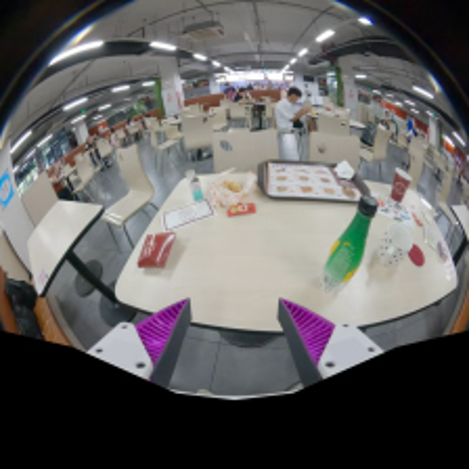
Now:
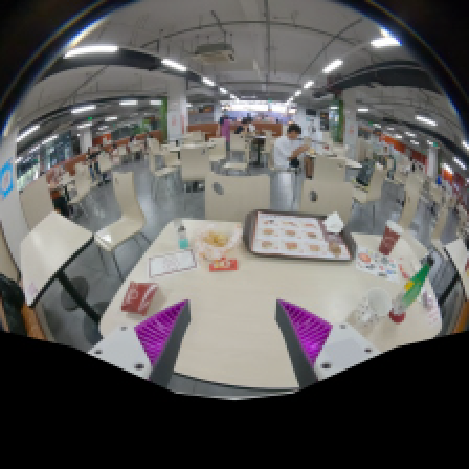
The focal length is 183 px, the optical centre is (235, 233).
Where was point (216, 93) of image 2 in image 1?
[209, 67]
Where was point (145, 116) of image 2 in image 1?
[139, 98]
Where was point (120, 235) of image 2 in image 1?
[129, 208]
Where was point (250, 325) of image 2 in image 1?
[275, 263]
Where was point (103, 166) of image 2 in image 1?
[103, 151]
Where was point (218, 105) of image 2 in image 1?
[213, 78]
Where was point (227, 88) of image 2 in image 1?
[220, 61]
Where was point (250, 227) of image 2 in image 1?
[263, 174]
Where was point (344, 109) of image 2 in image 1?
[341, 75]
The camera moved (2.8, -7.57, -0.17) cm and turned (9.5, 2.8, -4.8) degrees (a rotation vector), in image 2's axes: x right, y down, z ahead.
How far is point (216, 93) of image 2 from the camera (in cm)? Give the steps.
In image 1: (209, 67)
Lens distortion: too large to triangulate
Depth by eye ≈ 568.4 cm
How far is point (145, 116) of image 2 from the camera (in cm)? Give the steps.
In image 1: (139, 98)
Lens distortion: too large to triangulate
Depth by eye ≈ 572.0 cm
